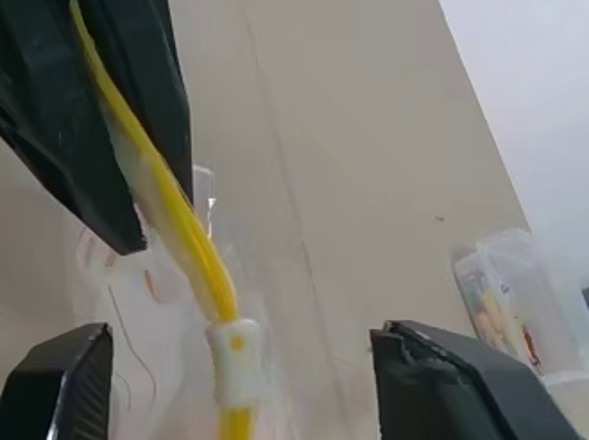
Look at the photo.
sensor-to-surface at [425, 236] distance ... 49.1 centimeters
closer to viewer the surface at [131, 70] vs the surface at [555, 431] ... the surface at [555, 431]
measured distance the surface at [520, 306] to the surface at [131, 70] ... 48.1 centimeters
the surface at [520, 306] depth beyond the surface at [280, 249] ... 20.8 centimeters
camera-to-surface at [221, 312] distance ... 10.0 centimeters
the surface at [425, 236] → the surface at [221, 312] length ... 40.3 centimeters
